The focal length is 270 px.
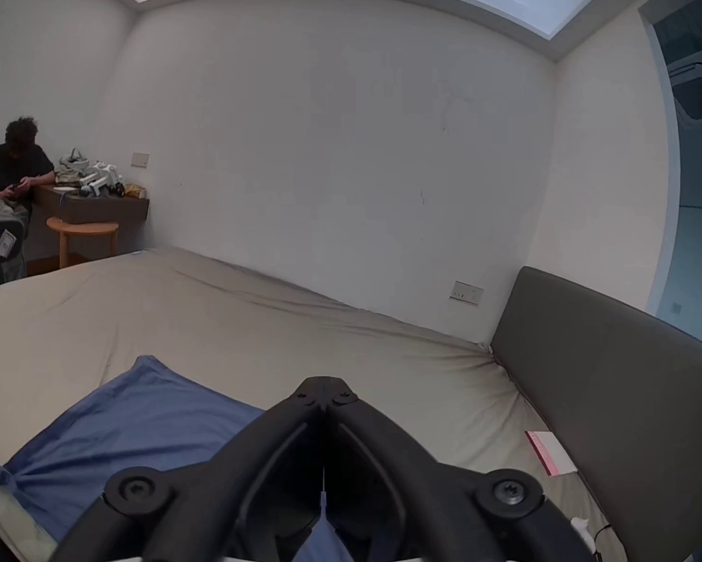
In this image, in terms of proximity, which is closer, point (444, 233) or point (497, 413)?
point (497, 413)

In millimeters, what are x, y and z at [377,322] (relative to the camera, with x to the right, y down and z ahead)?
(131, 202, 1290)

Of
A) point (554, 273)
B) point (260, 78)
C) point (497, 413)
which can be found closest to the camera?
point (497, 413)

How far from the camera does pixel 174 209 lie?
1365 mm

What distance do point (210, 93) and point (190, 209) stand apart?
28.72 inches

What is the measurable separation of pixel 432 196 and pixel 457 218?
0.171 meters

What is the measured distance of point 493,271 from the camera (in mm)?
1325

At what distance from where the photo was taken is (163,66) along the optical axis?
1132mm

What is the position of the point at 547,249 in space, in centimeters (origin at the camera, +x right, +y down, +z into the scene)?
(99.4, -14.1, 112.9)

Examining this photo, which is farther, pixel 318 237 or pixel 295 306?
pixel 318 237

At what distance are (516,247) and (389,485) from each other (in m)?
1.535

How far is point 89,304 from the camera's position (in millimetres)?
591

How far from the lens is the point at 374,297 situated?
1402 millimetres

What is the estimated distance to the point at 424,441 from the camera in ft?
1.976

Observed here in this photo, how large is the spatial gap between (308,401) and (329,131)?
1.389 meters

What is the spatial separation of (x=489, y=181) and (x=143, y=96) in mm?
2279

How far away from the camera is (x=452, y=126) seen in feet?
3.858

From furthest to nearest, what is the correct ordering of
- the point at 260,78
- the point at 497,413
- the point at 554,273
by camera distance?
the point at 260,78 → the point at 554,273 → the point at 497,413

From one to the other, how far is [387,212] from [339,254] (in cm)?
32.0

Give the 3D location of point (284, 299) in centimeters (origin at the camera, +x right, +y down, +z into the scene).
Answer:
(-30.4, 8.7, 120.6)

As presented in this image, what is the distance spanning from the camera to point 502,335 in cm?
127.0

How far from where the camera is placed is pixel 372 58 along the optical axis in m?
1.112
